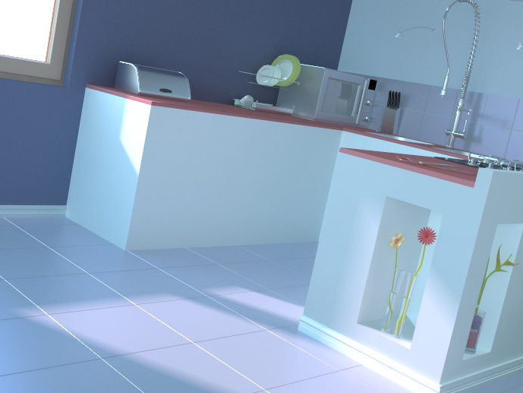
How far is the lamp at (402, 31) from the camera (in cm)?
434.4
